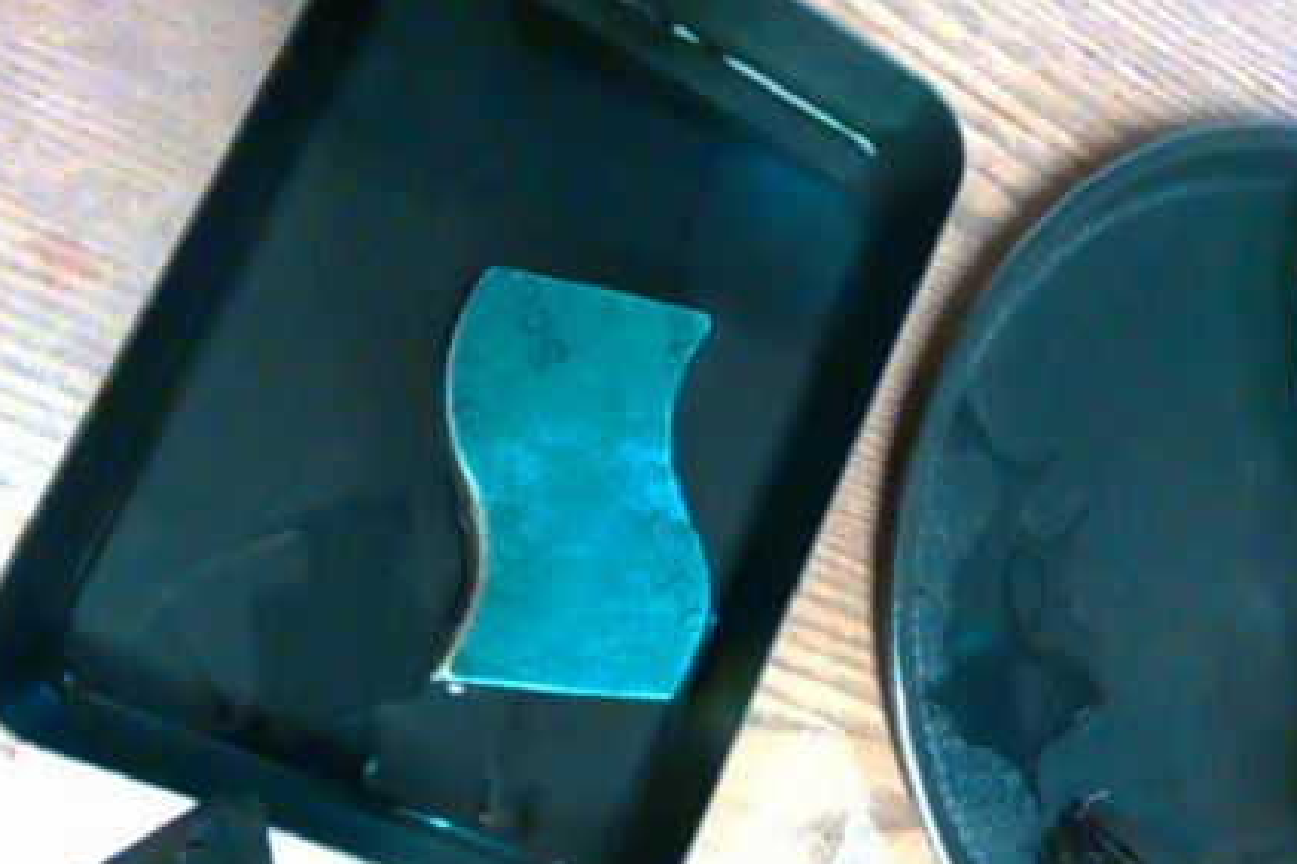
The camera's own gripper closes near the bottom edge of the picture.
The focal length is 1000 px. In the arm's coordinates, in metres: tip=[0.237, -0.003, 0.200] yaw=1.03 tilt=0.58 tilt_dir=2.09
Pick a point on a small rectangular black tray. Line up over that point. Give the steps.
Small rectangular black tray: pixel (593, 117)
Going straight down, the gripper lands at: (437, 642)
Gap right in the image ≈ 0.044 m
Gap up in the image ≈ 0.163 m
Image right, in the arm's axes = (cos(yaw), sin(yaw)) = (cos(1.03), sin(1.03)) = (0.515, 0.857)
Image up, in the arm's axes = (-sin(yaw), cos(yaw)) = (-0.857, 0.515)
Move = gap right * image right + gap up * image up = 0.044 * (0.515, 0.857) + 0.163 * (-0.857, 0.515) = (-0.117, 0.122) m
Goal = tip + move = (0.237, -0.003) + (-0.117, 0.122) = (0.120, 0.119) m
Length of the move = sqrt((-0.117)^2 + 0.122^2) = 0.169 m
Lined up before moving (within 0.02 m)? 0.169 >= 0.02, so no
